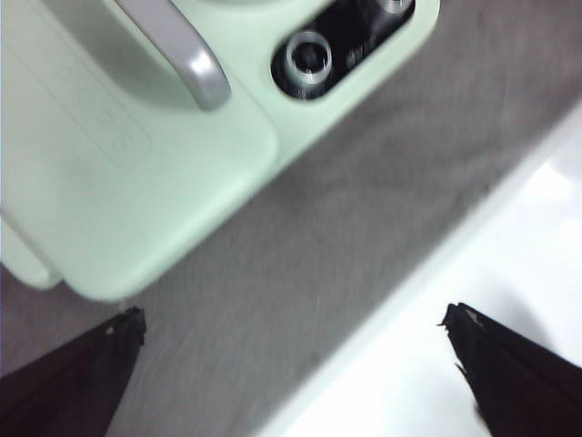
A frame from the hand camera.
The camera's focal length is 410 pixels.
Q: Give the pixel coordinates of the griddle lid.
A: column 119, row 164
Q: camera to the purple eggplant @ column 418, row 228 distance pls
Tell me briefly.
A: I can't see the purple eggplant here.
